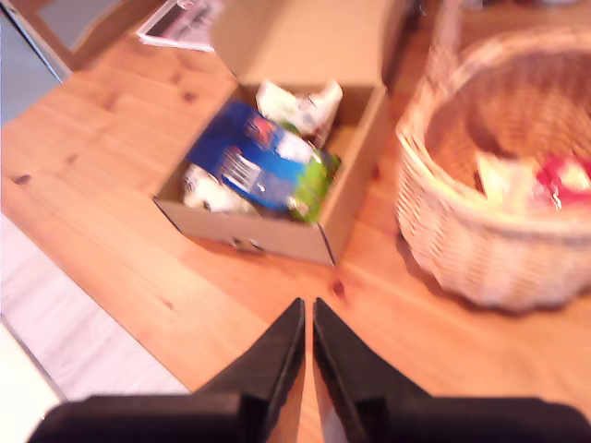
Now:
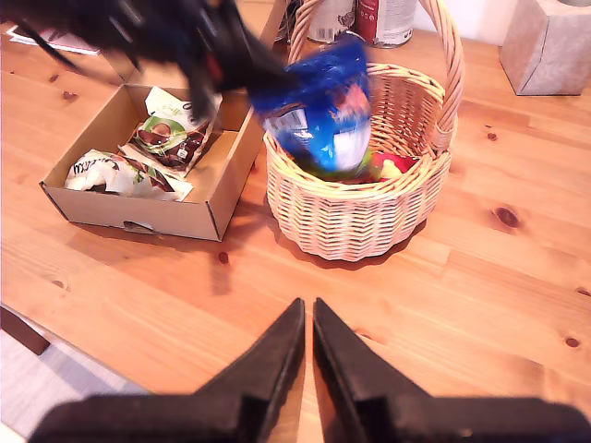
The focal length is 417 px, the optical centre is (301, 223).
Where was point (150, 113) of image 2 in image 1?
[264, 114]
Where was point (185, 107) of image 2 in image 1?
[300, 106]
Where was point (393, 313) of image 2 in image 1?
[573, 392]
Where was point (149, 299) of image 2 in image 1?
[255, 333]
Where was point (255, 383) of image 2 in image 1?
on the gripper
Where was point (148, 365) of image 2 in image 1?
hidden
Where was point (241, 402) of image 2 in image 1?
on the gripper
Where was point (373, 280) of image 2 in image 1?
[542, 338]
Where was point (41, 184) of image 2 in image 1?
[153, 198]
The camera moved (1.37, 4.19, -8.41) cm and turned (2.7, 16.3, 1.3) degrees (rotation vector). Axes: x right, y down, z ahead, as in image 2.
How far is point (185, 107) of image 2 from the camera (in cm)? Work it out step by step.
In image 1: (300, 106)
Lens distortion: small
Without the rotation = (300, 106) rotated by (-2.7, -16.3, -1.3) degrees = (176, 124)
Disparity in y = 124 - 107 = 17 px
Pixels from centre = 124 - 223 = -99 px
Depth = (focal length · move down - pixels from centre · move ahead) / disparity = (417 · 4.19 - (-99) · (-8.41)) / 17 = (1747.23 - 832.59) / 17 = 914.64 / 17 = 53.8 cm
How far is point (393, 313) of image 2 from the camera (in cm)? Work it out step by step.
In image 1: (573, 392)
Lens distortion: small
Without the rotation = (573, 392) rotated by (-2.7, -16.3, -1.3) degrees = (434, 388)
Disparity in y = 388 - 313 = 75 px
Pixels from centre = 388 - 223 = 165 px
Depth = (focal length · move down - pixels from centre · move ahead) / disparity = (417 · 4.19 - 165 · (-8.41)) / 75 = (1747.23 - (-1387.65)) / 75 = 3134.88 / 75 = 41.8 cm
